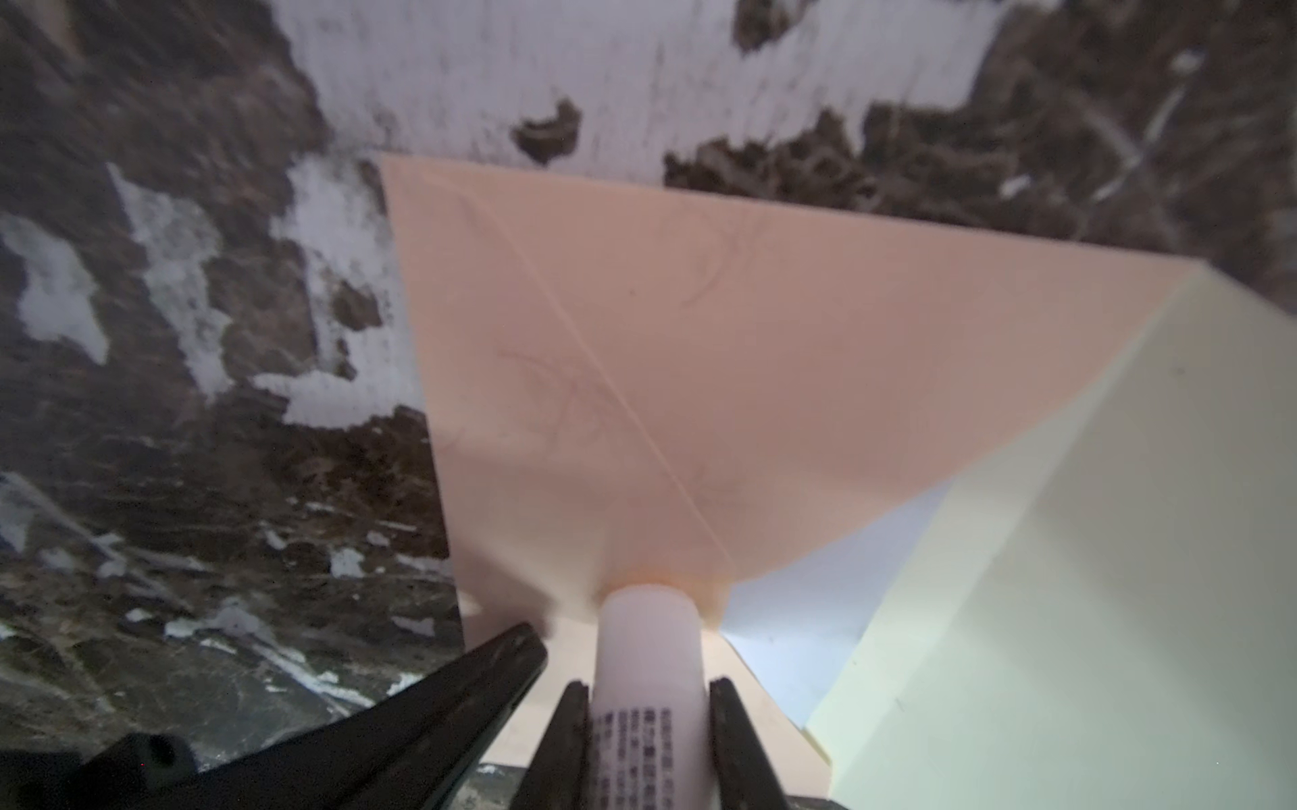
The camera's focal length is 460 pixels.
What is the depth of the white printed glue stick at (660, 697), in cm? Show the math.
True span ≈ 2.1 cm
Edges: (592, 697), (707, 697)
Span in the image = 707 − 592 = 115 px
Depth = focal length × true span ÷ span in the image = 460 × 2.1 ÷ 115 = 8.4 cm
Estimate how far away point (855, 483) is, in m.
0.084
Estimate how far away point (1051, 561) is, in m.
0.089
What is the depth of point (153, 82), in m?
0.061
